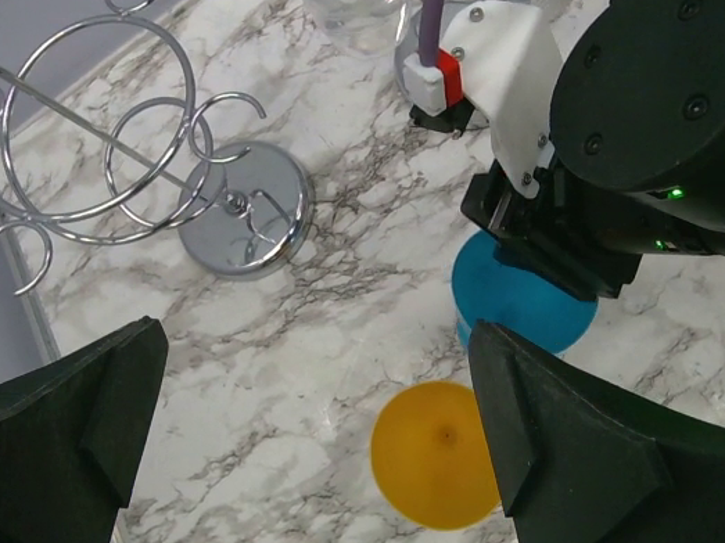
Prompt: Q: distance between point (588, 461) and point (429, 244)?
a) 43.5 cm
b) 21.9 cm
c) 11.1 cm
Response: a) 43.5 cm

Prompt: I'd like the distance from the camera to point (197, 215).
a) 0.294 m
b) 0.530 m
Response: b) 0.530 m

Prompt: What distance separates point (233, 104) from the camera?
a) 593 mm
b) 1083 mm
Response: a) 593 mm

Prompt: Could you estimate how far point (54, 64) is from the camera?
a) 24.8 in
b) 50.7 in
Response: a) 24.8 in

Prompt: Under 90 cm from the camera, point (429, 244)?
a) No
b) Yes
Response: b) Yes

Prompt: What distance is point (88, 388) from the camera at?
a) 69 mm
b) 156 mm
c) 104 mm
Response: c) 104 mm

